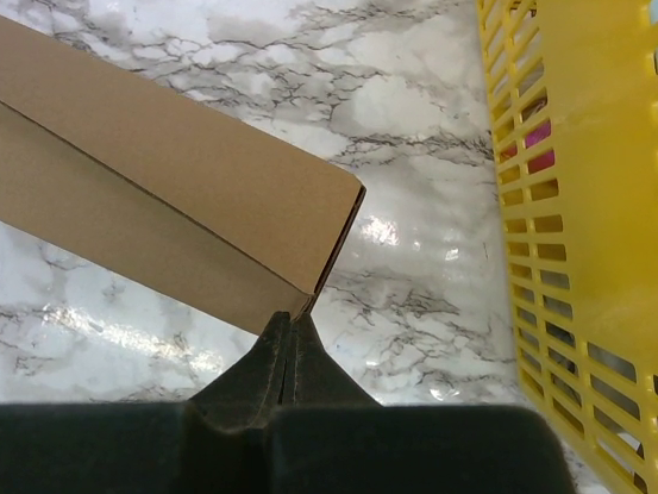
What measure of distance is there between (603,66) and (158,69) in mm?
284

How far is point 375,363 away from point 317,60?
224 millimetres

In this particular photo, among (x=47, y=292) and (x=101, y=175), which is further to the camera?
(x=47, y=292)

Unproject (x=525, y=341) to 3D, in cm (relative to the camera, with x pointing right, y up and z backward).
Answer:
(12.9, -6.2, -30.9)

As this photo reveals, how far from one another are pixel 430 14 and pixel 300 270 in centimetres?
27.1

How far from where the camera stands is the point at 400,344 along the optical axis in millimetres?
339

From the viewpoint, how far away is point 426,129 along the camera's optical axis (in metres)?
0.34

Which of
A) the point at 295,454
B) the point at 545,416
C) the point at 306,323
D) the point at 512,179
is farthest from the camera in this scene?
the point at 512,179

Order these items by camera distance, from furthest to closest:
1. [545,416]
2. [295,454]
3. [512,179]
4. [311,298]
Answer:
[512,179]
[545,416]
[311,298]
[295,454]

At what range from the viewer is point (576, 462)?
34.0cm

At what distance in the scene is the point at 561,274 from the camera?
248 millimetres

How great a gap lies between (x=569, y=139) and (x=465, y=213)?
0.13 m

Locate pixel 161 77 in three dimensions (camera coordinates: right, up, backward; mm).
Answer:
(-123, 123, -339)

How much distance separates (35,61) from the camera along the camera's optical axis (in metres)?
0.17

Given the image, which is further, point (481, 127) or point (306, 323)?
point (481, 127)

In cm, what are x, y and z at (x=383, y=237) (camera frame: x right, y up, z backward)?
(3.9, 0.7, -34.0)

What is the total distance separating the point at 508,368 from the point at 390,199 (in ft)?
0.49

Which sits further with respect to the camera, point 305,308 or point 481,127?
point 481,127

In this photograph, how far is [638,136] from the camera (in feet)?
0.54

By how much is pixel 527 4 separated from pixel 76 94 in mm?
219

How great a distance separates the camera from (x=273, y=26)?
0.34m

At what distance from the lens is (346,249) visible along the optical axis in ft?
1.11

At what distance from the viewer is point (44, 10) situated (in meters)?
0.34
